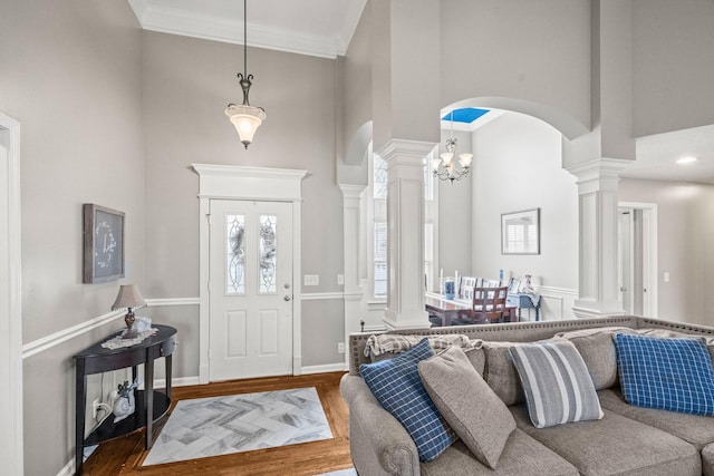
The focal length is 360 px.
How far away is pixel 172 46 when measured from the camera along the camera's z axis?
12.3 ft

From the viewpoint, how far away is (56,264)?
2178 millimetres

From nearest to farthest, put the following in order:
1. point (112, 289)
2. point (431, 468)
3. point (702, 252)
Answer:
point (431, 468) → point (112, 289) → point (702, 252)

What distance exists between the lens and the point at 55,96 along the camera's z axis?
217 centimetres

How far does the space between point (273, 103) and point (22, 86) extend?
2.37 meters

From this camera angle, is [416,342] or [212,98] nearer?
[416,342]

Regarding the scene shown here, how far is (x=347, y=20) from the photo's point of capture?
3709 mm

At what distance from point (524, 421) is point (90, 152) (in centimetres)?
327

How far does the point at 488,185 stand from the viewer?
652cm

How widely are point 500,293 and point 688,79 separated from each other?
2.78 m

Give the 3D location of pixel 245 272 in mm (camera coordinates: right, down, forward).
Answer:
(-1191, 371, 3912)

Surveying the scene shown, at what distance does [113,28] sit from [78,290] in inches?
83.6

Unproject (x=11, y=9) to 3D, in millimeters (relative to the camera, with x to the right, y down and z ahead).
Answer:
(-1719, -1139, 1815)

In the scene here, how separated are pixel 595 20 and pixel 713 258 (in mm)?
4360

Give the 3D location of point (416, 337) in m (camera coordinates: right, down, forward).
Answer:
(0.38, 0.63, 2.30)

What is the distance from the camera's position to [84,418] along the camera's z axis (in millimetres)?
2293

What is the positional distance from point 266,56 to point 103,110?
6.00 ft

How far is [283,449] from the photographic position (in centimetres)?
253

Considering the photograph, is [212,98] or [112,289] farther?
[212,98]

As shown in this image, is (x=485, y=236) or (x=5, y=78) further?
(x=485, y=236)

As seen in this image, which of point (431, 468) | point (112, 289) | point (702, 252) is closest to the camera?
point (431, 468)

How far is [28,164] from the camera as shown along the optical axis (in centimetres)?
195

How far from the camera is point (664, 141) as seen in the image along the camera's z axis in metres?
3.23
